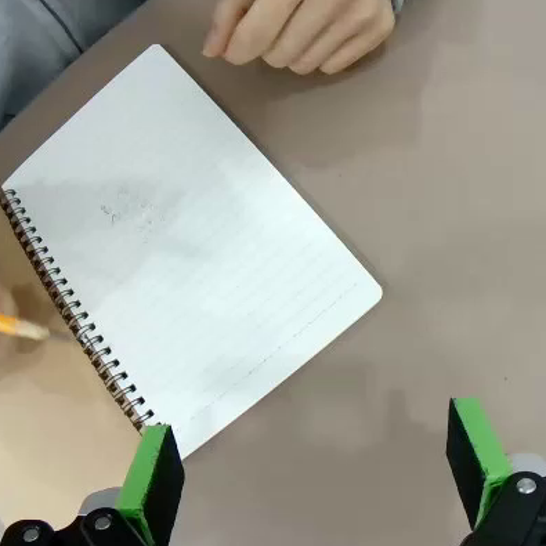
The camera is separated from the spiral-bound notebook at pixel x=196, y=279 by 26 centimetres.
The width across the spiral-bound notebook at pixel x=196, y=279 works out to 15 centimetres.
